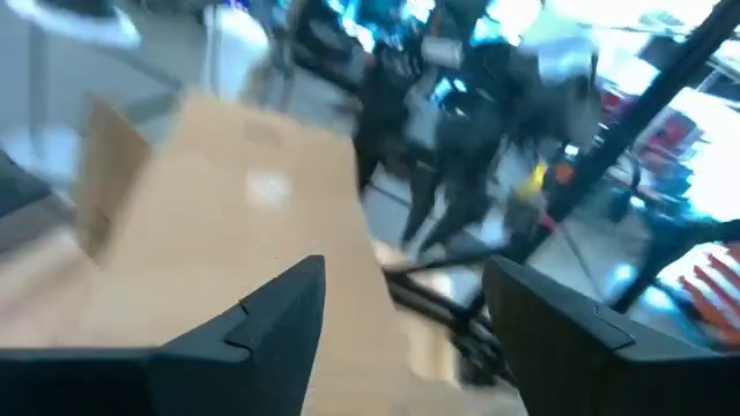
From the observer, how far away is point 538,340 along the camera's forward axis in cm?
7.8

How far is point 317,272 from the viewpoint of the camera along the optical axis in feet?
0.310

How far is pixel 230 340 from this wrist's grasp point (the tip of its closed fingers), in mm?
60

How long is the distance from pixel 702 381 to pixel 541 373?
37 millimetres

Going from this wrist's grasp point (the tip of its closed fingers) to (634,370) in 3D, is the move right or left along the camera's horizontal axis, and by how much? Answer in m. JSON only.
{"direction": "right", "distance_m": 0.028}

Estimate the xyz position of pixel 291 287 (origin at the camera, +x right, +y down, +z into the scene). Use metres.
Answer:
(-0.018, 0.017, 0.083)

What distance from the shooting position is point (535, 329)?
0.260ft

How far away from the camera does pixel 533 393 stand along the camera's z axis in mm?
81

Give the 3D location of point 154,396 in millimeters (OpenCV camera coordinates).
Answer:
(-21, 18, 36)

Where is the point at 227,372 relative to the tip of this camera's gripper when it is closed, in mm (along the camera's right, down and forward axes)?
(-30, 3, -60)

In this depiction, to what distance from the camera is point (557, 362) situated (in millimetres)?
72

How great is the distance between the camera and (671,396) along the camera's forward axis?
4.8cm

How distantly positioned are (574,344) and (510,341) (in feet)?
0.082

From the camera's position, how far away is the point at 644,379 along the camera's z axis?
0.052 meters

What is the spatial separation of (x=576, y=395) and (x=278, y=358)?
54 millimetres

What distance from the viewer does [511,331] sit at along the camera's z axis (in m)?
0.090

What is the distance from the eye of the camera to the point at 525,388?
0.274 ft

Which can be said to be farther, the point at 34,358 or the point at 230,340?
the point at 230,340

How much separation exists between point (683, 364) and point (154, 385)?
61 mm

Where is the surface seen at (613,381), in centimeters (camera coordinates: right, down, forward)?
(3.7, 2.7, 5.8)

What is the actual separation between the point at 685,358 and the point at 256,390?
61 millimetres
